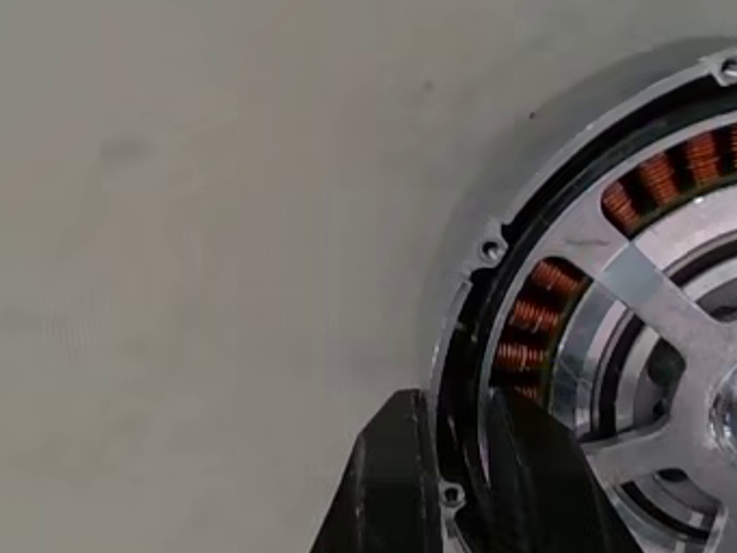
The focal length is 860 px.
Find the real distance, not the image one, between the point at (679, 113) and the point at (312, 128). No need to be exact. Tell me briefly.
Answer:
My estimate is 0.07 m.
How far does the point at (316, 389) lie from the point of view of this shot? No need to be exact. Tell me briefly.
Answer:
About 0.16 m from the camera.
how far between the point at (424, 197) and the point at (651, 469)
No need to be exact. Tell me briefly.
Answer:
About 0.07 m, straight-line.
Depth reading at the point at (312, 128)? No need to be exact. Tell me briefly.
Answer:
0.16 m or so.
